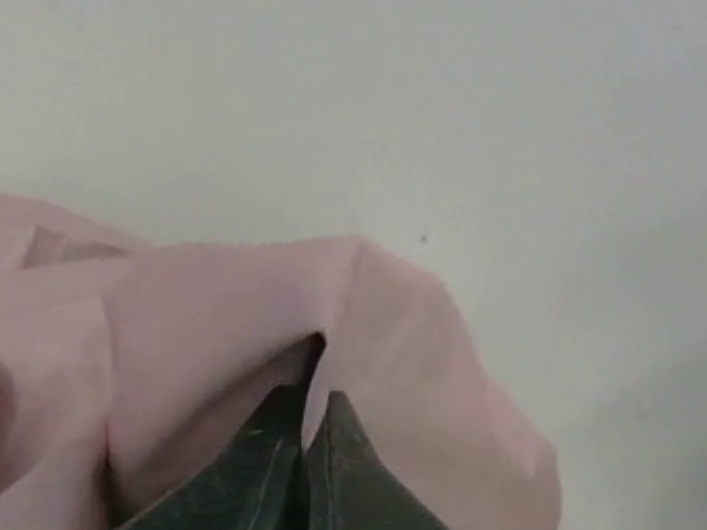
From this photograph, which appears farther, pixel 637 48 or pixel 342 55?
pixel 637 48

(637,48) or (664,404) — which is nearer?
(664,404)

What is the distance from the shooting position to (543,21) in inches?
17.18

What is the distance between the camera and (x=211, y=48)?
1.219 feet

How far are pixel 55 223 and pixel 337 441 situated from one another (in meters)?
0.24

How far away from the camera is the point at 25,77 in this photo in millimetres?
342

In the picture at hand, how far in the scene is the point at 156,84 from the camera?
0.36 meters

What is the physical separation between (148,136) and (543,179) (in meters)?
0.18

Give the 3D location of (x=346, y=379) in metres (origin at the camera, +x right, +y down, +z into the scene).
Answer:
(-0.001, 0.018, 0.142)

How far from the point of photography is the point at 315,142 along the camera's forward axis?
0.38m

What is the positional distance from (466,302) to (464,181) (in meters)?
0.05

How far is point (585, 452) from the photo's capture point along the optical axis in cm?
38.6

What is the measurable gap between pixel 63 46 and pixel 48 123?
33mm

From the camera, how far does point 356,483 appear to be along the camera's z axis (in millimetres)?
98

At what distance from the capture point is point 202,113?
0.36m

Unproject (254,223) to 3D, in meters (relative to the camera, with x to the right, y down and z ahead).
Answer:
(-0.039, -0.016, 0.359)

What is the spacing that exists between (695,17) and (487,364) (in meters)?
0.23

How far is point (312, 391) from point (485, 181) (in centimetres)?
28.1

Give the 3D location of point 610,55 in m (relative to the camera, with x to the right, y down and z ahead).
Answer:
(0.125, -0.102, 0.446)

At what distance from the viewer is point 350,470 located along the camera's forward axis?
0.10 m
